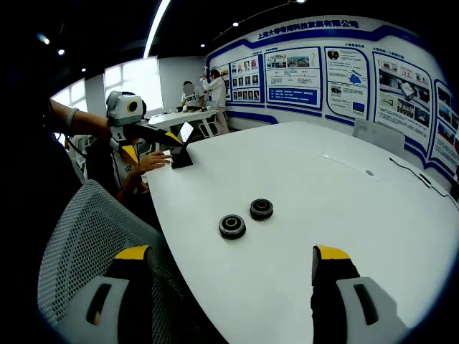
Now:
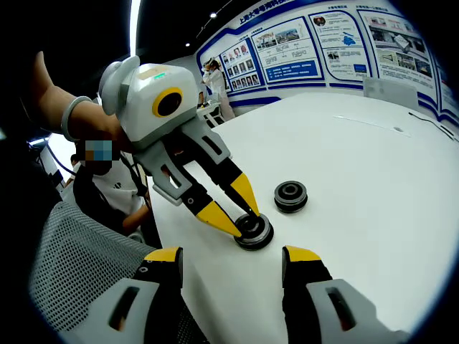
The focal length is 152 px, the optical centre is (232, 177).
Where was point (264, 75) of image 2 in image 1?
[265, 93]
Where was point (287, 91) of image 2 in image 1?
[284, 113]
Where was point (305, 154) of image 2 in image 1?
[280, 181]
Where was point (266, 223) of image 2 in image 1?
[242, 223]
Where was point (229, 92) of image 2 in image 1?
[229, 101]
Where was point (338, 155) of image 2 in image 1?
[306, 186]
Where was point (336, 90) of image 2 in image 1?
[329, 123]
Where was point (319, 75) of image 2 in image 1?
[317, 105]
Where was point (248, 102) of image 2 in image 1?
[244, 115]
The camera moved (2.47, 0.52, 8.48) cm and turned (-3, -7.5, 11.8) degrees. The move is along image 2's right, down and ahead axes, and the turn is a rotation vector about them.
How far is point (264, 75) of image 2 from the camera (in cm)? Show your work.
Match in image 1: (265, 93)
Lens distortion: too large to triangulate
Estimated depth ≈ 225.6 cm
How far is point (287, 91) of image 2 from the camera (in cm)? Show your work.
Match in image 1: (284, 113)
Lens distortion: too large to triangulate
Estimated depth ≈ 212.3 cm
